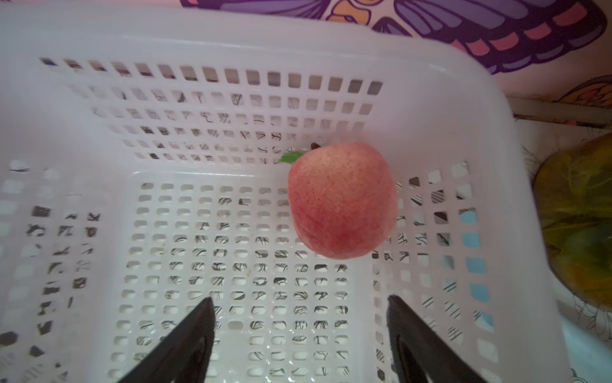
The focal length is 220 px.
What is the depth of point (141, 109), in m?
0.13
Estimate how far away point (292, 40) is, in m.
0.10
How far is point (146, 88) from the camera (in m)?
0.12
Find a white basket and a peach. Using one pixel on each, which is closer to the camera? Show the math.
White basket: pixel (171, 192), depth: about 17.8 cm
Peach: pixel (343, 194), depth: about 11.1 cm
Comparison: 11.1 < 17.8
Closer to the camera: peach
